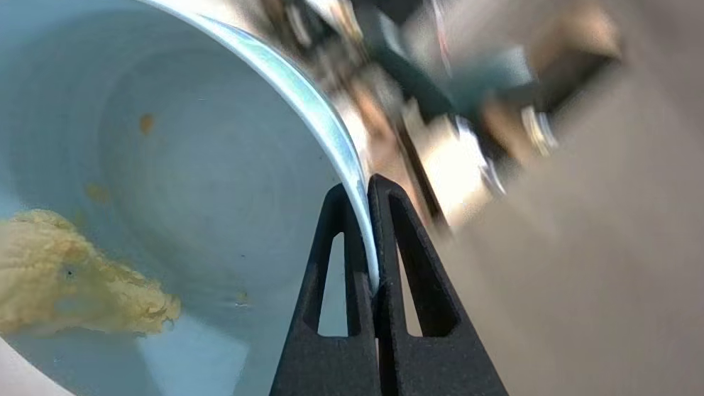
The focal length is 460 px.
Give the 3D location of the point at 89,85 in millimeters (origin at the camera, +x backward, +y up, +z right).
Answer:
(-134, 34, -79)

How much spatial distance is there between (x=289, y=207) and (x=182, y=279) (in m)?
0.056

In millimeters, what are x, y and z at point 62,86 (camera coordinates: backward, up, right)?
(-129, 33, -85)

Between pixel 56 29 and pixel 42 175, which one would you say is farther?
pixel 42 175

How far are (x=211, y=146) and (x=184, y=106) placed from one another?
1.7 cm

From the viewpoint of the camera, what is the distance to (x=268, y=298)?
0.585 ft

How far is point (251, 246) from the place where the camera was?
174mm

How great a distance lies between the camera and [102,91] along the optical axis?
13.7 cm

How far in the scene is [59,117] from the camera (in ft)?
0.451

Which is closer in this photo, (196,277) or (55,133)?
(55,133)

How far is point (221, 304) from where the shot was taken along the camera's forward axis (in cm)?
17.9

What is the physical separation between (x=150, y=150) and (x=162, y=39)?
0.046 m

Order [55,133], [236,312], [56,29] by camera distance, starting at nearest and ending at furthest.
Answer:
[56,29]
[55,133]
[236,312]

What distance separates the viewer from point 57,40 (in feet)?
0.373

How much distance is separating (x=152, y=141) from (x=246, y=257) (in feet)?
0.181

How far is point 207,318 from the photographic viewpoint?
17.7 centimetres

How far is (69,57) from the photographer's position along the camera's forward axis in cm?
12.1
